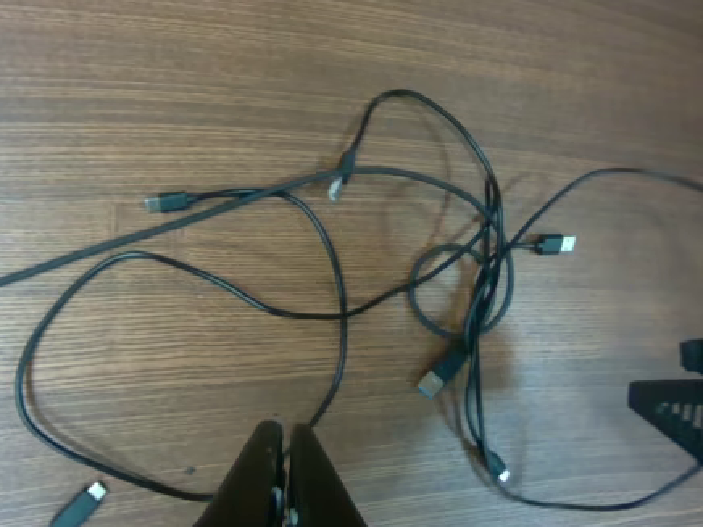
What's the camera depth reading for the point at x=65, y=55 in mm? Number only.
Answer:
275
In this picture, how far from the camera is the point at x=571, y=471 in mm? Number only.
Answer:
388
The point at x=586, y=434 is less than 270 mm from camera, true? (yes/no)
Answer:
no
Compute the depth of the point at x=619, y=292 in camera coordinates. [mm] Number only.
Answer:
424
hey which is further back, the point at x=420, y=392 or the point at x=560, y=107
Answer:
point at x=560, y=107
